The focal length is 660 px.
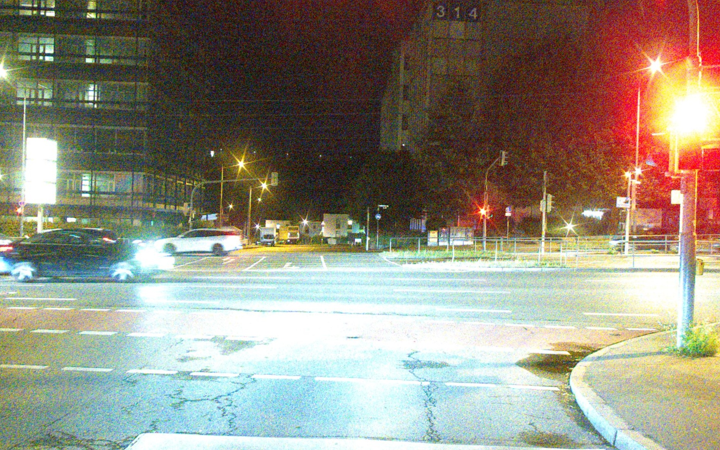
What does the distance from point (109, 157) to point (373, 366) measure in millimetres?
56587

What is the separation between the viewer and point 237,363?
25.0ft

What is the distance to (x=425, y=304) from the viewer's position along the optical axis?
14.0m

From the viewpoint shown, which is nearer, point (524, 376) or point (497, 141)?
point (524, 376)

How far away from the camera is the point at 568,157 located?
5277 centimetres

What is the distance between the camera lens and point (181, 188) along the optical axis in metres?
74.1

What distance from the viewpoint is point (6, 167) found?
59.0 meters

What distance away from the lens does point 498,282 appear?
1921 cm

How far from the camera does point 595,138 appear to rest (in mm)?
50353

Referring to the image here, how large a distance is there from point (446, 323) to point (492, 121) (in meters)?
47.4

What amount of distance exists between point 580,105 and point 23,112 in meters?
48.0

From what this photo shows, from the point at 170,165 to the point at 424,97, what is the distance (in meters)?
26.5

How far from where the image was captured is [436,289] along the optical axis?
1718 centimetres

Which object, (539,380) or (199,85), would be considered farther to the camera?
(199,85)

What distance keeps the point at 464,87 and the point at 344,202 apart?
2872cm

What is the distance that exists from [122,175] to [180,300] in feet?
160

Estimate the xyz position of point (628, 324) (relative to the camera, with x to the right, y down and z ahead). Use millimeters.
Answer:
(4770, 1698, 11698)

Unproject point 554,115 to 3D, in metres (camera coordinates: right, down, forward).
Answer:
(15.89, -8.54, 53.75)

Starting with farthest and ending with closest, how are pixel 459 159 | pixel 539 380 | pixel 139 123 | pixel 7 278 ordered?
pixel 139 123 → pixel 459 159 → pixel 7 278 → pixel 539 380

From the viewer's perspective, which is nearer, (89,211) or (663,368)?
(663,368)

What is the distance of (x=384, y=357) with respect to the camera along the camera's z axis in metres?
8.16

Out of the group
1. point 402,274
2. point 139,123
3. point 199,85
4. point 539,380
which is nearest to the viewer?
point 539,380

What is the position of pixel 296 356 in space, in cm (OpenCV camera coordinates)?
(-78, 154, 810)
